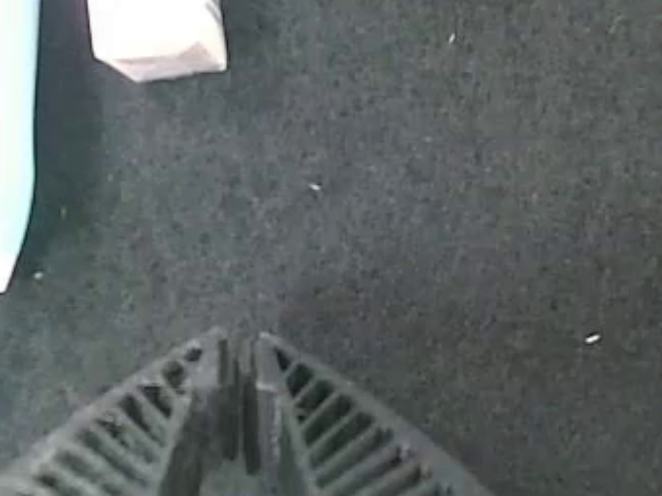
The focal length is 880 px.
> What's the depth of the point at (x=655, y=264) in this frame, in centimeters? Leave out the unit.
13.9
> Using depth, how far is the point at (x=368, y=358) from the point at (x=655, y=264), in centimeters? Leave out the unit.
4.7
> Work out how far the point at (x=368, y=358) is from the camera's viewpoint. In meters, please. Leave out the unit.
0.142
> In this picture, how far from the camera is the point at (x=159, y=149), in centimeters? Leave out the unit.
14.3
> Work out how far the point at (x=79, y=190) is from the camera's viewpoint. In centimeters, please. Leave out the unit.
14.3
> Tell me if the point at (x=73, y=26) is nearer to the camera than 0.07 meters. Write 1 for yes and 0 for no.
0
